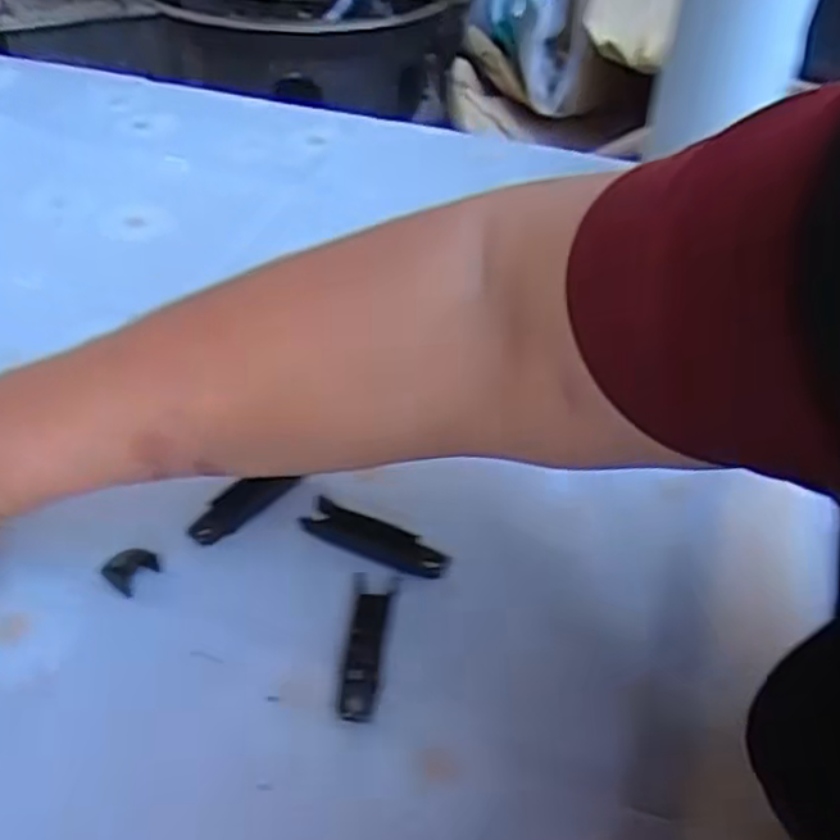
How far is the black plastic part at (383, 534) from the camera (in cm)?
35.6
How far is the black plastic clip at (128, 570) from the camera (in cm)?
34.3
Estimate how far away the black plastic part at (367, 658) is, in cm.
32.1
